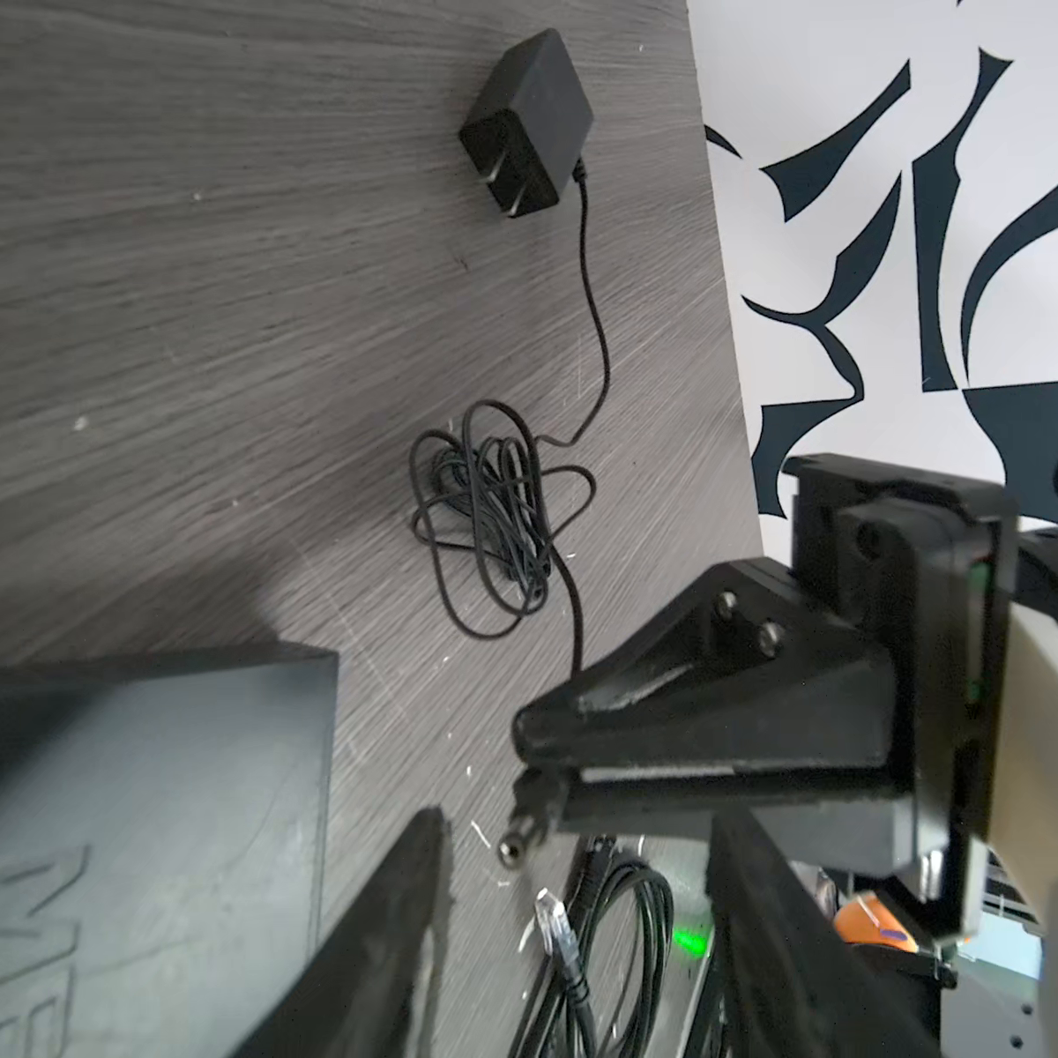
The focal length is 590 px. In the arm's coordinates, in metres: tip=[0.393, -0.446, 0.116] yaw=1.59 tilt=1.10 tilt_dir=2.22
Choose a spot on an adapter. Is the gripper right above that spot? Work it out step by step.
Adapter: at (529, 119)
Where the gripper would land: (570, 847)
Error right in the image ~ 0.073 m (measured in the arm's xy plane; from this camera angle, the point appears left of the landing spot)
Error up in the image ~ 0.183 m
Image right, in the arm's axes = (cos(yaw), sin(yaw)) = (cos(1.59), sin(1.59)) = (-0.019, 1.000)
Image up, in the arm's axes = (-sin(yaw), cos(yaw)) = (-1.000, -0.019)
Move = error right * image right + error up * image up = 0.073 * (-0.019, 1.000) + 0.183 * (-1.000, -0.019) = (-0.184, 0.070) m
Target = tip + move = (0.393, -0.446) + (-0.184, 0.070) = (0.209, -0.376) m
Length of the move = sqrt((-0.184)**2 + 0.070**2) = 0.197 m
Lined up (within 0.02 m)? 0.197 >= 0.02, so no
